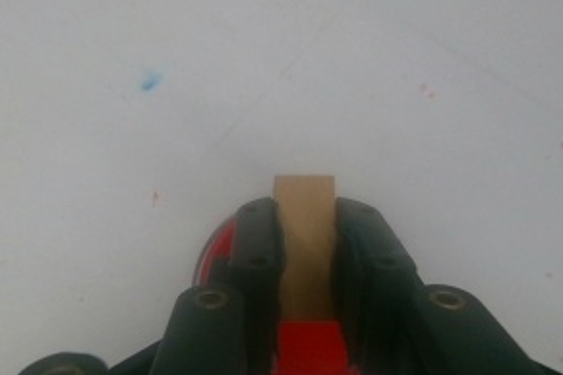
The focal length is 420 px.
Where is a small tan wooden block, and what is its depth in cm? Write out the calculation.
Pixel: (302, 192)
Opposite edges: (303, 175), (308, 320)
Apparent span = √((308 − 303)² + (320 − 175)²) = 145 px
True span ≈ 3.4 cm
Distance = focal length × true span / apparent span = 420 × 3.4 / 145 = 9.8 cm
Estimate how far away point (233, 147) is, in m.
0.192
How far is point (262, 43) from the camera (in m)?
0.215
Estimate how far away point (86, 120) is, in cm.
18.9
